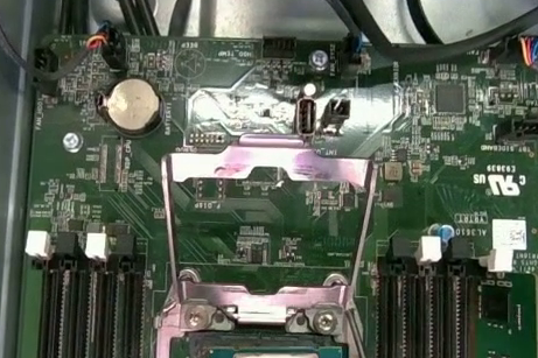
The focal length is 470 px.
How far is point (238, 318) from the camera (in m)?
0.167
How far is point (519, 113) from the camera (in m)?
0.180
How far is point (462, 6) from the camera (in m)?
0.198
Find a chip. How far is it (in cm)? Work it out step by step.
Location: (449, 95)
Opposite edges: (434, 99), (465, 99)
Size in the image = 465 - 434 = 31 px
Actual size: about 1.2 cm
Distance = focal length * actual size / size in the image = 470 * 1.2 / 31 = 18.2 cm
